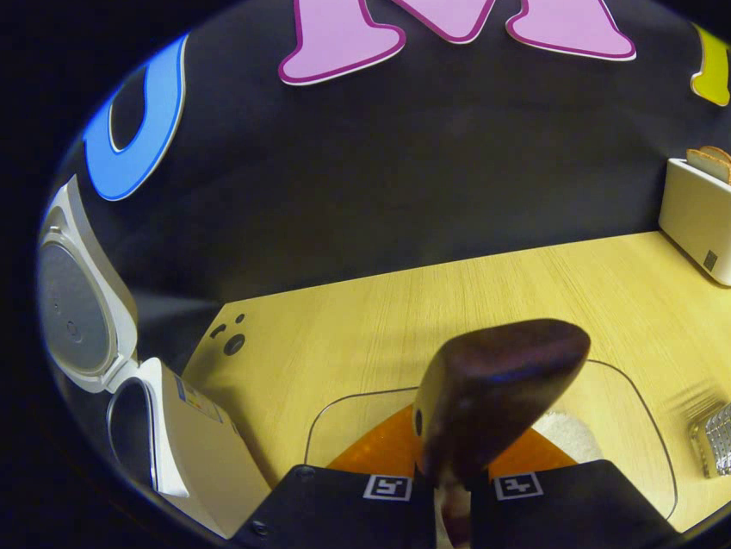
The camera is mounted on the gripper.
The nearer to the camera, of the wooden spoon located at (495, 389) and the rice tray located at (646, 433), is the wooden spoon.
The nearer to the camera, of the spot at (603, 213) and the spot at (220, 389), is the spot at (603, 213).
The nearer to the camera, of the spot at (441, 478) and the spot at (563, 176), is the spot at (441, 478).
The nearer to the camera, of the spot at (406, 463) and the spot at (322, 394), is the spot at (406, 463).
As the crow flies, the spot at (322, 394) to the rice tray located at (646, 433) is 347 mm.
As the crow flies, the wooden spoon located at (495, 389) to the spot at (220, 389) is 453 mm.
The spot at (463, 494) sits 62 mm from the camera.
